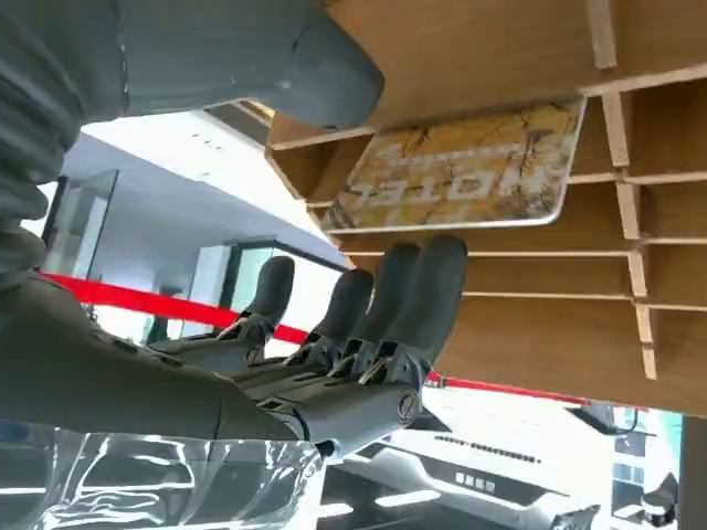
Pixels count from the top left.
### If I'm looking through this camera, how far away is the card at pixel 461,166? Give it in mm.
about 102 mm

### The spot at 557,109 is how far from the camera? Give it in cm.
about 10.0 cm

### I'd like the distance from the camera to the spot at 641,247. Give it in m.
about 0.126 m

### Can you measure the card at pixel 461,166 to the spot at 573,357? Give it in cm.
about 12.9 cm

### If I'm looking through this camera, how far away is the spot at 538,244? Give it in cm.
about 14.1 cm

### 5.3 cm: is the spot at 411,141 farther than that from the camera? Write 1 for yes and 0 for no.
1

